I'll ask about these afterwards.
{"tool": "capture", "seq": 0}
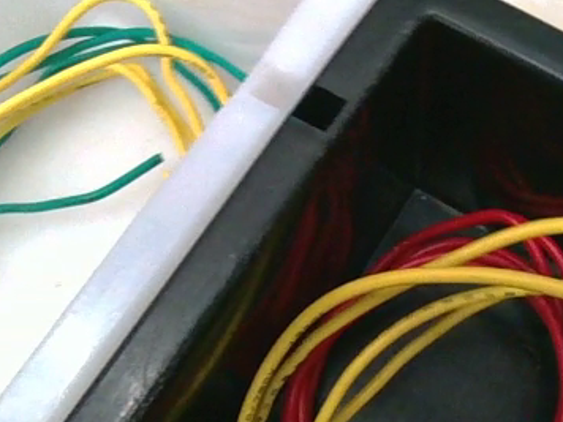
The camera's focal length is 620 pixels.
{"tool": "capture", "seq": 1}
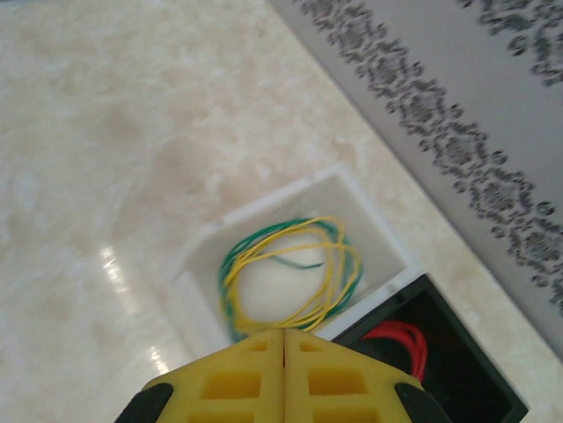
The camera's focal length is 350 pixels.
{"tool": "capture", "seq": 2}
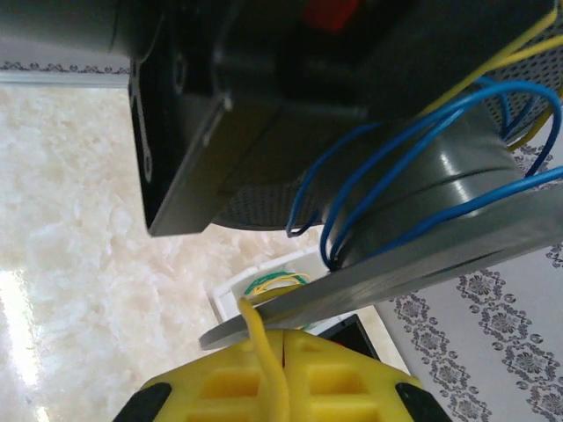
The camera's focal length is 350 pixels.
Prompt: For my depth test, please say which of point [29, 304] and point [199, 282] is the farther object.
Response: Point [199, 282], it's more distant.

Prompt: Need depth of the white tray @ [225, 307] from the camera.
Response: 47.9 centimetres from the camera.

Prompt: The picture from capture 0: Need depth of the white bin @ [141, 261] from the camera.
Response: Roughly 10.2 centimetres.

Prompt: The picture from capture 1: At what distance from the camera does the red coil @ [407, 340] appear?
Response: Estimated at 30.5 centimetres.

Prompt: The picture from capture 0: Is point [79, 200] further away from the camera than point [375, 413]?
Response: yep

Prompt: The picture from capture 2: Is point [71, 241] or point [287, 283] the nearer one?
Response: It's point [71, 241].

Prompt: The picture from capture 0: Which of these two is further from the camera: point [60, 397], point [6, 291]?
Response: Farther: point [6, 291]

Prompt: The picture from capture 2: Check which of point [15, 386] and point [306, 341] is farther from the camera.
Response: Point [15, 386] sits farther back.

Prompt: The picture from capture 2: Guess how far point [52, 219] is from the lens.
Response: Looks like 45.5 centimetres.

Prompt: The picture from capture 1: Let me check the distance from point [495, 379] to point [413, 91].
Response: Looks like 28.0 centimetres.

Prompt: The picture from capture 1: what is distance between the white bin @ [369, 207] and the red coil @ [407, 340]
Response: Around 12.2 centimetres, point to point.

